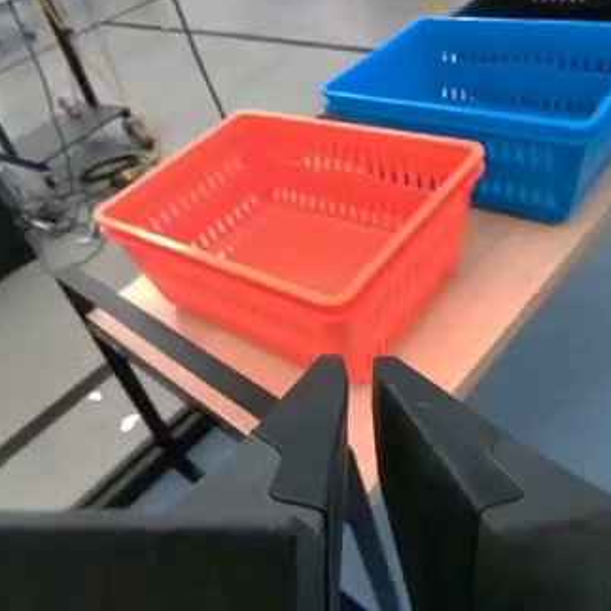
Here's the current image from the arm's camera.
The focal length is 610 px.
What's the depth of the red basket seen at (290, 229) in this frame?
The red basket seen at (290, 229) sits 35.6 centimetres from the camera.
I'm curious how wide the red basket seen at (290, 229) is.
The red basket seen at (290, 229) is approximately 15.8 centimetres in width.
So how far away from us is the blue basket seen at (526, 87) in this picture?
The camera sees the blue basket seen at (526, 87) at a depth of 36.6 centimetres.
